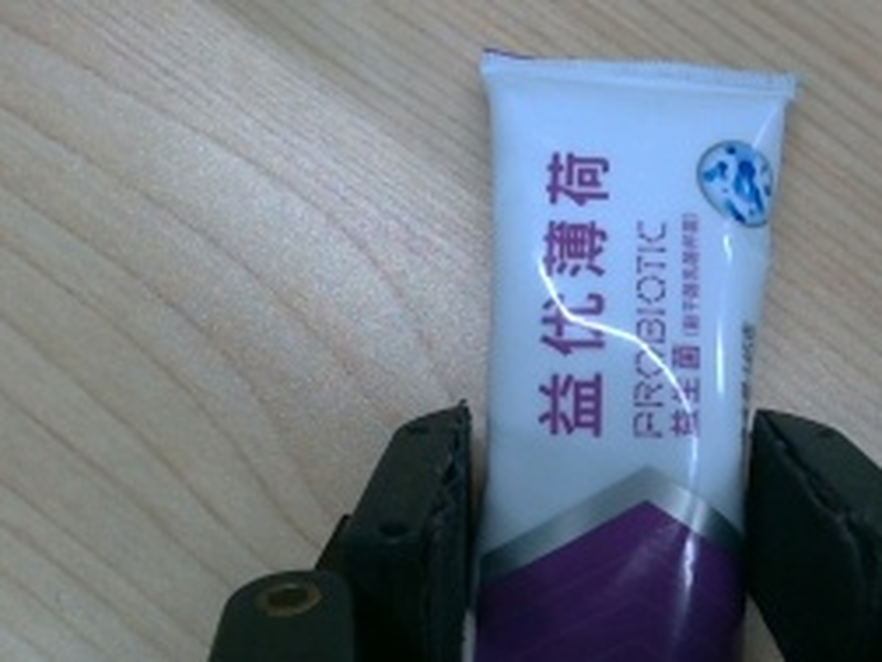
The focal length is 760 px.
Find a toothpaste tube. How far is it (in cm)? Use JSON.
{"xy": [635, 145], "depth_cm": 10.2}
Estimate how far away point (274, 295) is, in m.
0.114
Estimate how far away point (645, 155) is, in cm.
10.2
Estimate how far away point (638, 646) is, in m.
0.078
